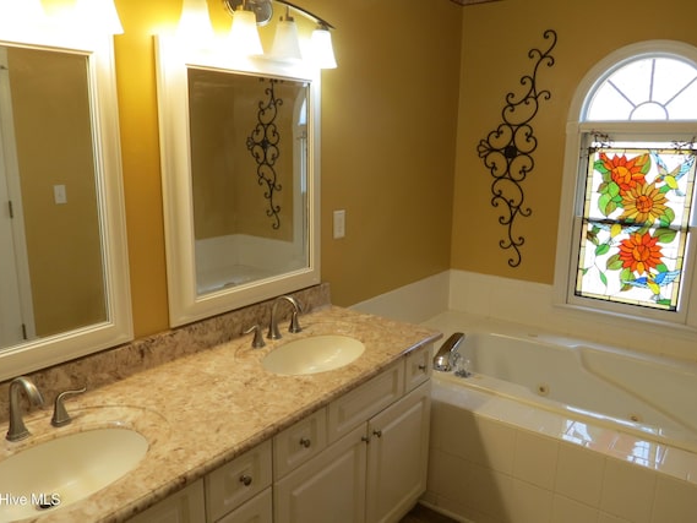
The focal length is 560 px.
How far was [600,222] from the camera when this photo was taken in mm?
3040

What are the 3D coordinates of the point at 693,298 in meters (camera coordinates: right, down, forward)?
(1.72, 0.18, 2.79)

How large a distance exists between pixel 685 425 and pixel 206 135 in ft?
8.48

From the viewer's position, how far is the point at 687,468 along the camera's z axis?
191 cm

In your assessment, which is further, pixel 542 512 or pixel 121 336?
pixel 542 512

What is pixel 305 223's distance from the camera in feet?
7.61

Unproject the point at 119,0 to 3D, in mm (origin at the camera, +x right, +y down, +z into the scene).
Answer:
(-628, -716, 1518)

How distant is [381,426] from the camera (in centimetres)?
194

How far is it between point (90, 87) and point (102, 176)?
0.77 feet

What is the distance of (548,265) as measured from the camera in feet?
10.5

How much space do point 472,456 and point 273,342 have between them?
3.20ft

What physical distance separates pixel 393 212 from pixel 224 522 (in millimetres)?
1858

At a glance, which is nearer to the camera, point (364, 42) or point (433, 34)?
point (364, 42)

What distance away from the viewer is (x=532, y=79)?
307 centimetres

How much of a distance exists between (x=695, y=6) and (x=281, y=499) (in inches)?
109

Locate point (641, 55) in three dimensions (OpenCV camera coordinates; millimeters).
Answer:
(1444, -1015, 2762)

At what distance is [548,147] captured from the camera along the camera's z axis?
3078 mm

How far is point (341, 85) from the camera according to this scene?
7.88 ft

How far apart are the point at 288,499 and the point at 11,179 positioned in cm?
111

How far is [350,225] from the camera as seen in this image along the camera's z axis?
2.60 meters

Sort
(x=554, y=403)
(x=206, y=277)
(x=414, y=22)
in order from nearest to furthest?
(x=206, y=277) → (x=554, y=403) → (x=414, y=22)

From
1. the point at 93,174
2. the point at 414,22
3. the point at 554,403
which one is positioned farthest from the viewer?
the point at 414,22

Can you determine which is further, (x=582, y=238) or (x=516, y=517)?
(x=582, y=238)
